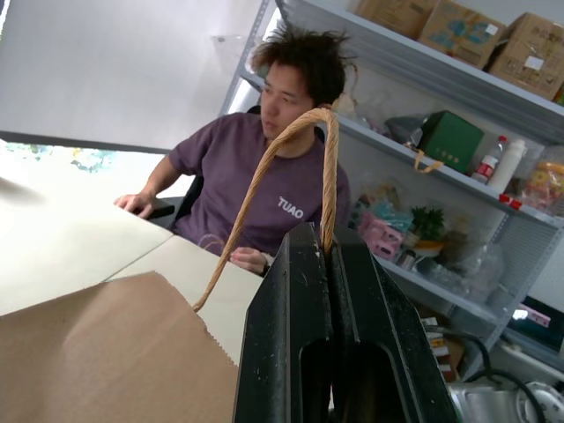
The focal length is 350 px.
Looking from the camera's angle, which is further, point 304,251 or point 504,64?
point 504,64

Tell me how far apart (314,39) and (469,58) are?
802mm

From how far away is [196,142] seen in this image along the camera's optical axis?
93.8 centimetres

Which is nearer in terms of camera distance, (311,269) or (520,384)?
(311,269)

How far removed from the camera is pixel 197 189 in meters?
1.002

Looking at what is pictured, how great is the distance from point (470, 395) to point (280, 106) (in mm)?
684

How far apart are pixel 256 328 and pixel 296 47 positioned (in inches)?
32.10

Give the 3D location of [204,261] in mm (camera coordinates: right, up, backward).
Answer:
(-141, -92, -635)

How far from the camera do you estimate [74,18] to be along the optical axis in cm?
84.4

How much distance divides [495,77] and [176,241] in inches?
49.13

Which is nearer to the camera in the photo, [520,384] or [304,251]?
[304,251]

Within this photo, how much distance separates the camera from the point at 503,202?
52.28 inches

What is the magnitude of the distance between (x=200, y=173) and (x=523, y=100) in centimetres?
119.0

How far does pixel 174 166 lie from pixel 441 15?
3.590 ft

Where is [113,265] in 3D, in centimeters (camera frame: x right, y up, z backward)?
(-23.6, -7.7, -48.4)

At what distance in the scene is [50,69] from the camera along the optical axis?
83.9 cm

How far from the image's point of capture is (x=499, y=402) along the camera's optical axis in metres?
0.273

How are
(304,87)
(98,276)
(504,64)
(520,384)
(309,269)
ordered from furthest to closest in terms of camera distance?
(504,64)
(304,87)
(98,276)
(520,384)
(309,269)

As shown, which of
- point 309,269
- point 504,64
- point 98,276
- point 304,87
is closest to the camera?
point 309,269

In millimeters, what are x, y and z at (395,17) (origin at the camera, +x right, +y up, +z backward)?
(426, 733, -1307)

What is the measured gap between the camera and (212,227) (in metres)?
0.909

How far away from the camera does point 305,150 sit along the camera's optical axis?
88.2 cm

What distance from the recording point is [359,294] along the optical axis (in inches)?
2.55
